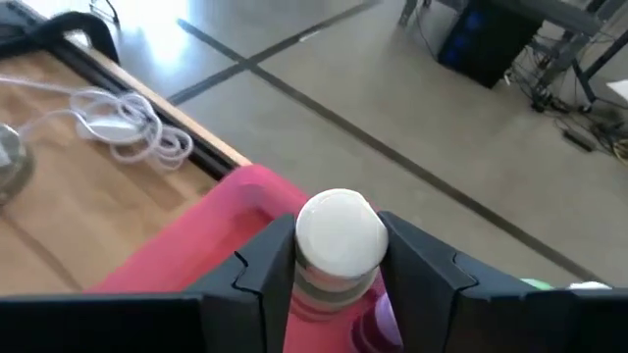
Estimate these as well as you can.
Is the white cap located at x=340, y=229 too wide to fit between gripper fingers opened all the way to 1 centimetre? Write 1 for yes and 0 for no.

1

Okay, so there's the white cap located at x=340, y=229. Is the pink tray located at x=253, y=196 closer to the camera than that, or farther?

Farther

